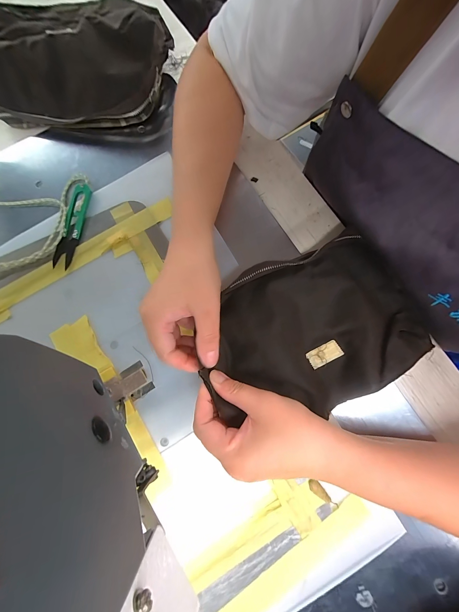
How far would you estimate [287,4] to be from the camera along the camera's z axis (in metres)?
0.182

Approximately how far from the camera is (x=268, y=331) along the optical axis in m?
0.229

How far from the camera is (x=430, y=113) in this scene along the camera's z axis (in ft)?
0.549

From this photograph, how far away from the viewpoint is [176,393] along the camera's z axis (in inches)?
10.26

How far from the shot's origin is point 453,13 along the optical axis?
14.4 centimetres

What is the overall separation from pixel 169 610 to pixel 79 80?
0.493 m

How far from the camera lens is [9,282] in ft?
0.927

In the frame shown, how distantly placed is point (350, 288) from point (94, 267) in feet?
0.967

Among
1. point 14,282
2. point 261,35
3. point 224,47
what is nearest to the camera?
point 261,35

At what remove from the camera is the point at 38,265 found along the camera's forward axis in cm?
28.3

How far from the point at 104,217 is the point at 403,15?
0.309 metres

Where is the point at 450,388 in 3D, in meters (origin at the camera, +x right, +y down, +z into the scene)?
(0.237, 0.089, 0.255)

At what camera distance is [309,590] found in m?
0.217

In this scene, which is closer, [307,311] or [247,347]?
[247,347]

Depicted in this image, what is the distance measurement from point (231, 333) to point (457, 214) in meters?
0.199

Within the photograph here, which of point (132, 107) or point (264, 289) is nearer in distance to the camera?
point (264, 289)

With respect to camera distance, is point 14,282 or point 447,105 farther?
point 14,282

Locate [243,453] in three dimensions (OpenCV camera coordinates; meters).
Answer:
(0.010, 0.106, 0.171)

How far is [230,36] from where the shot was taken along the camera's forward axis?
0.711 feet

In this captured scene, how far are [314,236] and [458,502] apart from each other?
0.263 meters

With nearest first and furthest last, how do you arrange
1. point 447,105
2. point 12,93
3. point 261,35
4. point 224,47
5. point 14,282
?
point 447,105 < point 261,35 < point 224,47 < point 14,282 < point 12,93

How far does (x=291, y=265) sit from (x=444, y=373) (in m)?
0.202

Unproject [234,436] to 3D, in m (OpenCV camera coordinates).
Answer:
(0.003, 0.099, 0.181)
